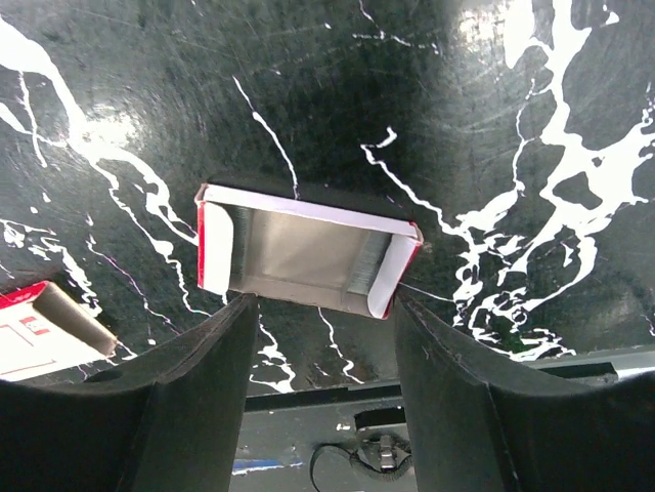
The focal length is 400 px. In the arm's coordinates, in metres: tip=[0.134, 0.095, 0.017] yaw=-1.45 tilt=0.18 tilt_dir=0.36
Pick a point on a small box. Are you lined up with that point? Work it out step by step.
Small box: pixel (48, 335)
Spot straight below the gripper: (324, 299)
Error right in the image ~ -0.110 m
Error up in the image ~ -0.018 m
Image right, in the arm's axes = (cos(yaw), sin(yaw)) = (cos(-1.45), sin(-1.45)) = (0.121, -0.993)
Image up, in the arm's axes = (-sin(yaw), cos(yaw)) = (0.993, 0.121)
Move = error right * image right + error up * image up = -0.110 * (0.121, -0.993) + (-0.018) * (0.993, 0.121) = (-0.031, 0.107) m
Goal = tip + move = (0.134, 0.095) + (-0.031, 0.107) = (0.103, 0.202) m
Distance to move = sqrt((-0.031)**2 + 0.107**2) = 0.111 m
Lined up (within 0.02 m)? 0.111 >= 0.02, so no
